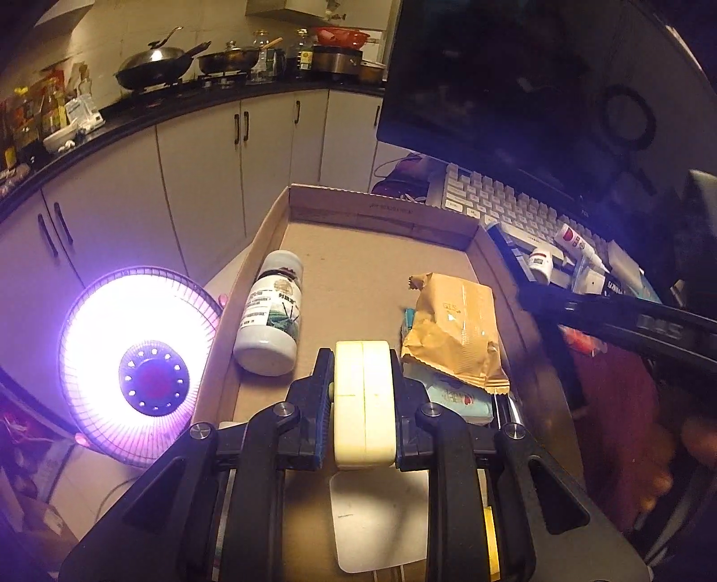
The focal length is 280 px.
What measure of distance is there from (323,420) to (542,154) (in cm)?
42.9

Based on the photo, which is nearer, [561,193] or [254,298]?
[254,298]

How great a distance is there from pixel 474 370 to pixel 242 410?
0.128m

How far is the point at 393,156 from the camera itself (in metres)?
1.507

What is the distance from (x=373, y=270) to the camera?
0.232 metres

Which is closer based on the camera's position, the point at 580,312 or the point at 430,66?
the point at 580,312

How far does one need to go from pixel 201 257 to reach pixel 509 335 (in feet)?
3.656

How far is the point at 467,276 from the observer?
10.05 inches

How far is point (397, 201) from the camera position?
0.835ft

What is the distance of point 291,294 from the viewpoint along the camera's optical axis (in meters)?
0.154

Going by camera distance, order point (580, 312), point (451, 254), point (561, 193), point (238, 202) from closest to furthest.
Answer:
point (580, 312) < point (451, 254) < point (561, 193) < point (238, 202)

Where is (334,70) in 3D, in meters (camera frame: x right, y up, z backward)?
(-0.118, 1.265, -1.192)

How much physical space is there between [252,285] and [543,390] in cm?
20.9

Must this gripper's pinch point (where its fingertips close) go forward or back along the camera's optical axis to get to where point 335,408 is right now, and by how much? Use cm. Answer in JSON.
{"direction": "back", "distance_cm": 5.0}

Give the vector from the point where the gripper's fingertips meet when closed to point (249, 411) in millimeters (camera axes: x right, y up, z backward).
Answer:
(-57, -30, -2)

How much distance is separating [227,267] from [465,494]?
1.311 m

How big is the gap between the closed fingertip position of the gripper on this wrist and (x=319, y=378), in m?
0.038

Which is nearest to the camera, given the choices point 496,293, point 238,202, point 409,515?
point 409,515

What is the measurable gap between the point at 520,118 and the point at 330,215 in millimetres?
300

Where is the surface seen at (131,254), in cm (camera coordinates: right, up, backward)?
(-69.3, 11.8, -64.5)

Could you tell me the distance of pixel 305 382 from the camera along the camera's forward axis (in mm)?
94

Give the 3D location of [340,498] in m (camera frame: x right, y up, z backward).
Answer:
(-0.006, -0.084, -0.090)

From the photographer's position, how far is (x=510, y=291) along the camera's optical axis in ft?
0.688

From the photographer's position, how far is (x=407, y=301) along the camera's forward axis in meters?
0.214

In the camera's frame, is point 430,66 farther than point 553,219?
No

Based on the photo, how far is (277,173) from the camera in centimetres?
126.2

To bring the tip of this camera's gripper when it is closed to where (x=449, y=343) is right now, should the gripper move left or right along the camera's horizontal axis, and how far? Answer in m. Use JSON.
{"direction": "right", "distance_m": 0.050}
